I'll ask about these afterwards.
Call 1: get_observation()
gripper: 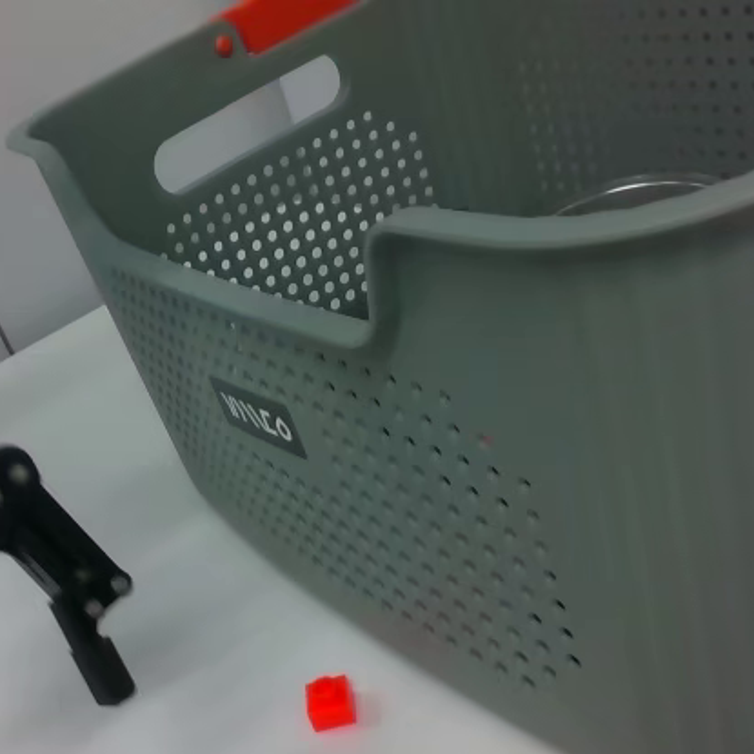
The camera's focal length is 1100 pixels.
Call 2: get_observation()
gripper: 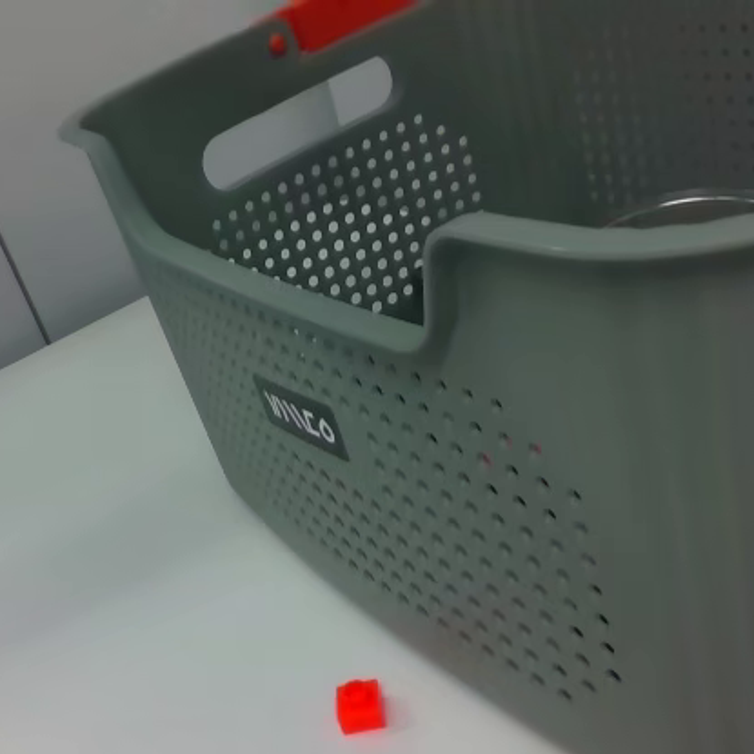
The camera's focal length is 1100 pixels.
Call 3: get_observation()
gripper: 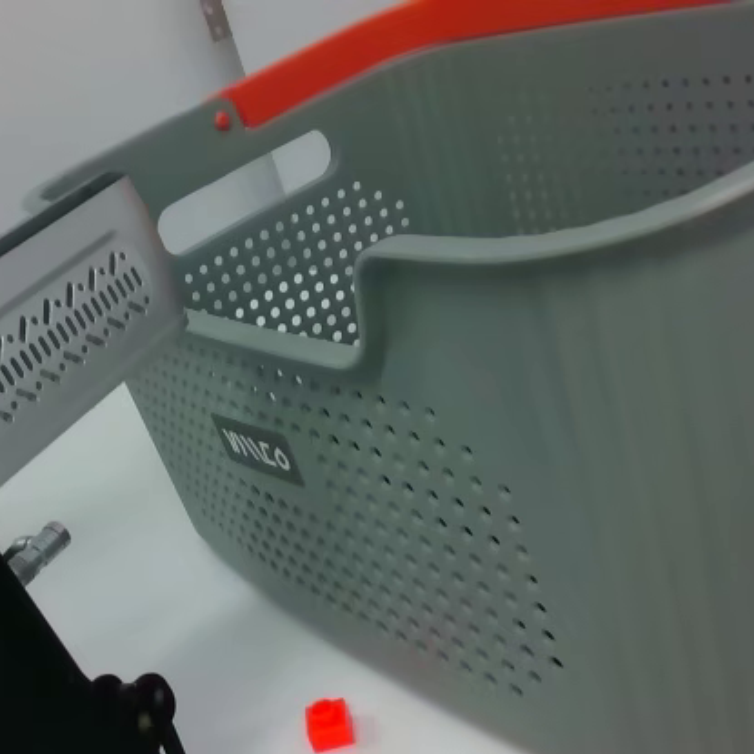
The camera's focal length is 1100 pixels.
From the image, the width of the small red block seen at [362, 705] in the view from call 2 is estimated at 1.7 centimetres.
